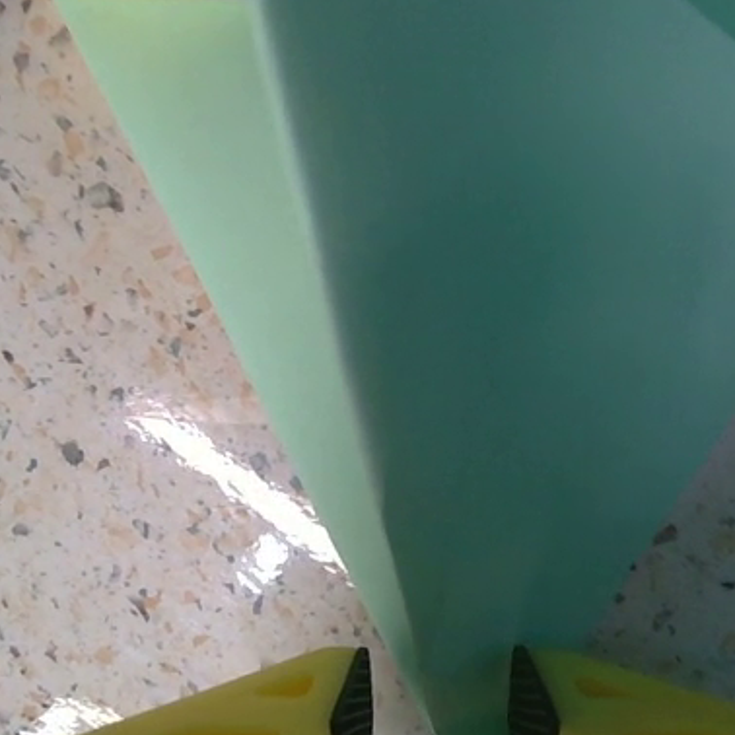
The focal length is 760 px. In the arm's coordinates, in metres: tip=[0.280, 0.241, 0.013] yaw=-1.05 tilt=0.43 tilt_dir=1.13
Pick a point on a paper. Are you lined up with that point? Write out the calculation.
Paper: pixel (564, 259)
Going straight down, the gripper lands at: (452, 665)
Offset right in the image ≈ 0.015 m
Offset up in the image ≈ 0.052 m
Image right, in the arm's axes = (cos(yaw), sin(yaw)) = (cos(-1.05), sin(-1.05)) = (0.498, -0.867)
Image up, in the arm's axes = (-sin(yaw), cos(yaw)) = (0.867, 0.498)
Move = offset right · image right + offset up · image up = 0.015 · (0.498, -0.867) + 0.052 · (0.867, 0.498) = (0.053, 0.013) m
New position = tip + move = (0.280, 0.241) + (0.053, 0.013) = (0.333, 0.254) m
Length of the move = √(0.053² + 0.013²) = 0.055 m
Lined up (within 0.02 m)? 0.055 ≥ 0.02, so no
